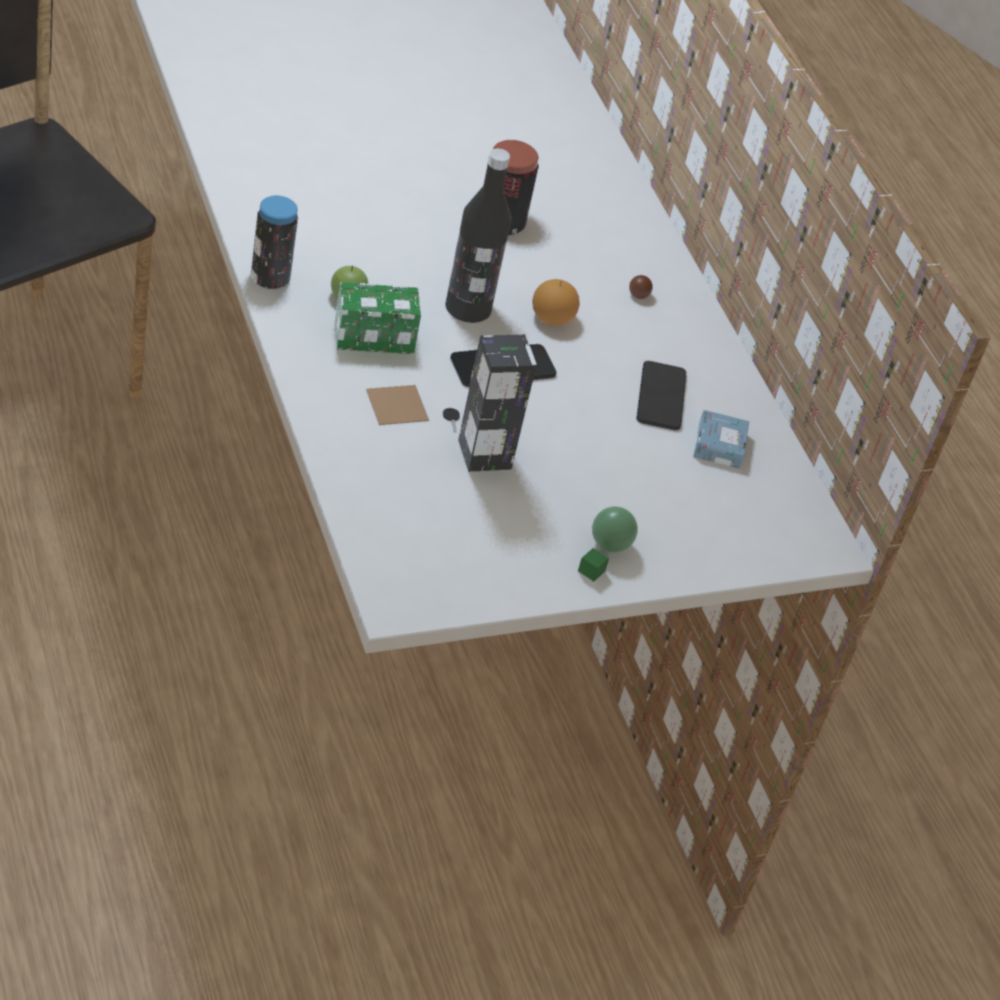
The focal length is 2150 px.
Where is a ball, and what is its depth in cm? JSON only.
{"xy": [614, 529], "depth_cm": 305.9}
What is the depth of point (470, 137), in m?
3.77
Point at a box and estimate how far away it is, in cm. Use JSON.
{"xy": [496, 402], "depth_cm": 308.1}
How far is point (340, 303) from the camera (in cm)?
329.3
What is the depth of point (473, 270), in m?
3.34
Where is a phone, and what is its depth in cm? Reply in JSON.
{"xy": [661, 395], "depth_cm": 335.6}
